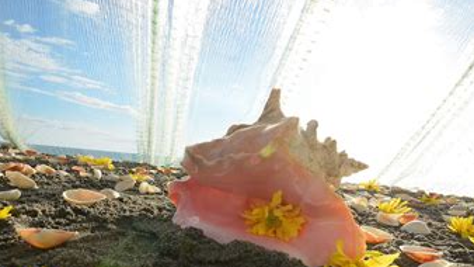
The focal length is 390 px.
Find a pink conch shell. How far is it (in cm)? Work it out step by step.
Pixel: (265, 176)
Edges: (183, 165), (348, 208)
Apparent size = √((348 − 183)² + (208 − 165)²) = 171 px
True size ≈ 14.9 cm
Depth = focal length × true size / apparent size = 390 × 14.9 / 171 = 34.0 cm
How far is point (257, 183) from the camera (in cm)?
34.0
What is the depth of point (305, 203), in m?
0.337
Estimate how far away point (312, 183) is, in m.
0.333
